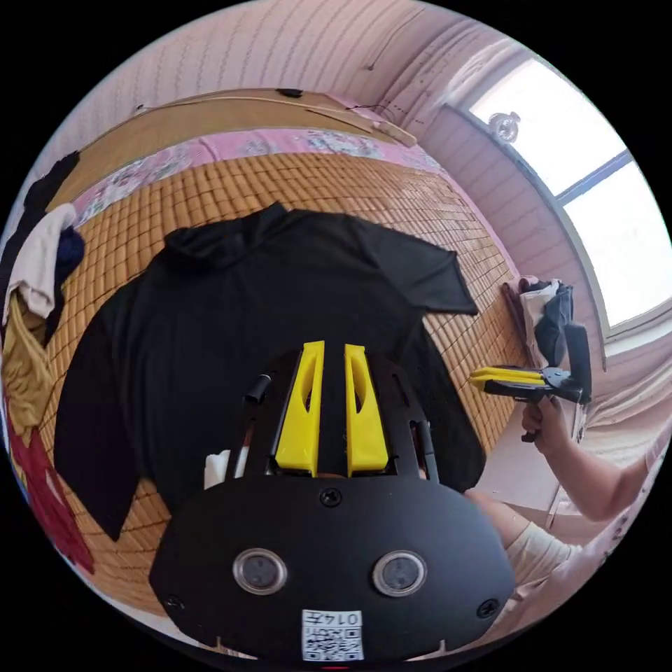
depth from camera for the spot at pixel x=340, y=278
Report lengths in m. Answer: Looks like 0.272 m.
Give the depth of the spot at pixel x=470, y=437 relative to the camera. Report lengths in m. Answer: I'd estimate 0.304 m.
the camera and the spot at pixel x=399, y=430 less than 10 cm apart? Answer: yes
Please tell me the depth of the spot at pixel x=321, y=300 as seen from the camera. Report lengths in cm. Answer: Around 25.7 cm.
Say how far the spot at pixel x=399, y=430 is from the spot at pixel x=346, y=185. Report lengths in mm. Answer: About 485 mm.
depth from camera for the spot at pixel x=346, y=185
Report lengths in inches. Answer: It's 14.1 in away.
